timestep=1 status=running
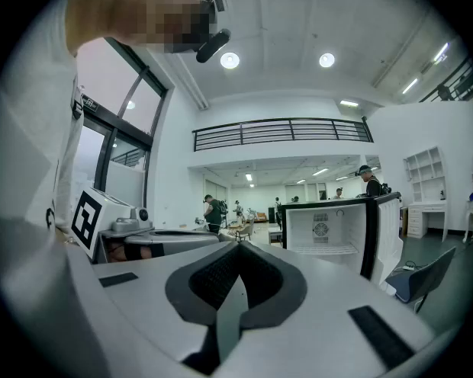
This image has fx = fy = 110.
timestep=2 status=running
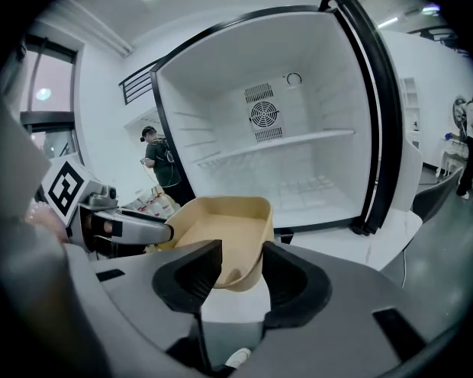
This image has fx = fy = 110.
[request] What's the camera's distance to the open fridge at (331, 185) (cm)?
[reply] 29 centimeters
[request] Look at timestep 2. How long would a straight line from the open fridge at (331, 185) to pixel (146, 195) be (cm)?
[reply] 286 centimeters
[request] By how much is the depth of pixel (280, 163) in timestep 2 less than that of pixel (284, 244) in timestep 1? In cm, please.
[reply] 16 centimeters
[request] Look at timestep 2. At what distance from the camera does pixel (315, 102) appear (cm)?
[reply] 26 centimeters
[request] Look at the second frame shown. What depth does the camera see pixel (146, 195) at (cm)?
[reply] 213 centimeters
